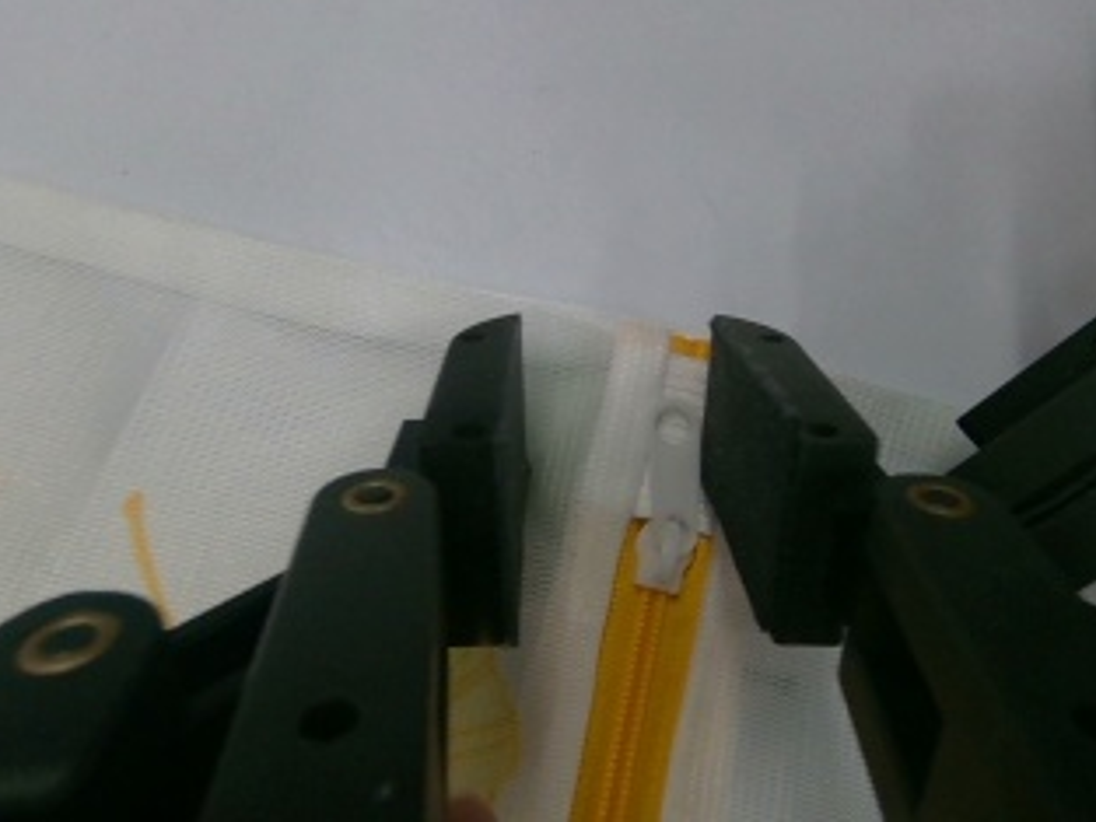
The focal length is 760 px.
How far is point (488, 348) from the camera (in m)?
0.092
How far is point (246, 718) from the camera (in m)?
0.049
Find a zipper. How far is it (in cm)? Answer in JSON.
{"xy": [660, 592], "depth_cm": 10.2}
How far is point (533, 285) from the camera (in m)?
0.118
